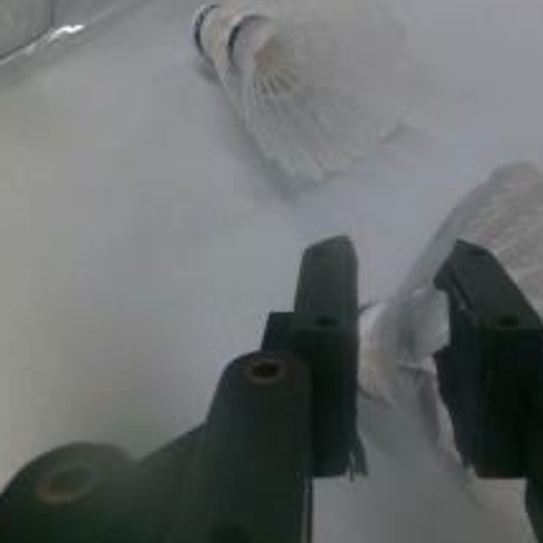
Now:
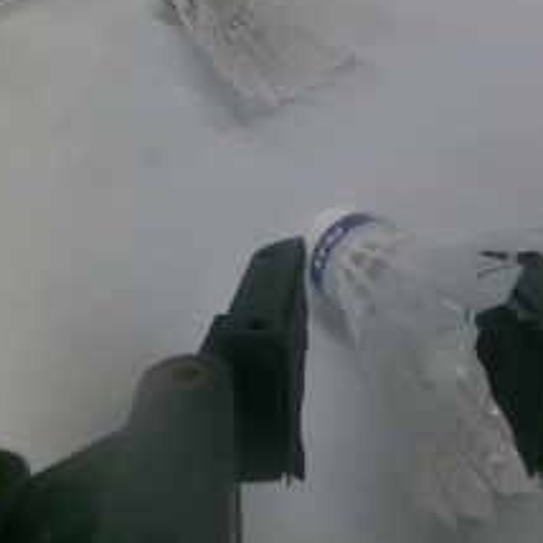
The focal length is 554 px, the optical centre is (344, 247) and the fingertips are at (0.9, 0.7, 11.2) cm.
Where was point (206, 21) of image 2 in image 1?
[250, 90]
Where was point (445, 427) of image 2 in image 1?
out of view
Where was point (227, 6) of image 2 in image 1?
[269, 68]
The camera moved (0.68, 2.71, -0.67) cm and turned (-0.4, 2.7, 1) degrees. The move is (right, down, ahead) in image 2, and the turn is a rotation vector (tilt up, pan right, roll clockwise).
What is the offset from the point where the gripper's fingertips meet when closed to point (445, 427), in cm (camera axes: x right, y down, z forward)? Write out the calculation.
Match in image 1: out of view, so can't triangulate
Estimated depth: about 10.3 cm
Right of the camera = (x - centre x) * depth / focal length = (445 - 344) * 10.3 / 554 = 1.9 cm
Down from the camera = (y - centre y) * depth / focal length = (427 - 247) * 10.3 / 554 = 3.3 cm
Offset = (right, down, depth) - fingertips = (1.9, 3.3, 10.3) - (0.9, 0.7, 11.2) = (1.0, 2.6, -0.9) cm
Would the fingertips close on that exact spot? no
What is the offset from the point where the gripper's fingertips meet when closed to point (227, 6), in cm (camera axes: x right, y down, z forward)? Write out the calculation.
Match in image 1: (269, 68)
Lens distortion: small
Without the rotation = (269, 68) rotated by (0.4, -2.7, -1) degrees = (239, 64)
Parallax in y = 64 - 6 = 58 px
Pixels from centre = 64 - 247 = -183 px
Depth = (focal length * move down - pixels from centre * move ahead) / parallax = (554 * 2.71 - (-183) * (-0.67)) / 58 = (1501.34 - 122.61) / 58 = 1378.73 / 58 = 23.8 cm
Right of the camera: about -5.1 cm
Down from the camera: about -10.5 cm
Offset = (right, down, depth) - fingertips = (-5.1, -10.5, 23.8) - (0.9, 0.7, 11.2) = (-6.0, -11.2, 12.6) cm
Would the fingertips close on that exact spot? no
